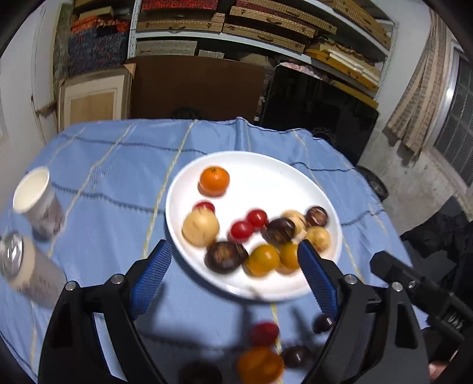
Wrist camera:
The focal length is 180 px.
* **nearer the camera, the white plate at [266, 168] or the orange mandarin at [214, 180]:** orange mandarin
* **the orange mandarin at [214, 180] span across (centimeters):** 4.4
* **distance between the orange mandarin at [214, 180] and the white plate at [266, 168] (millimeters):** 120
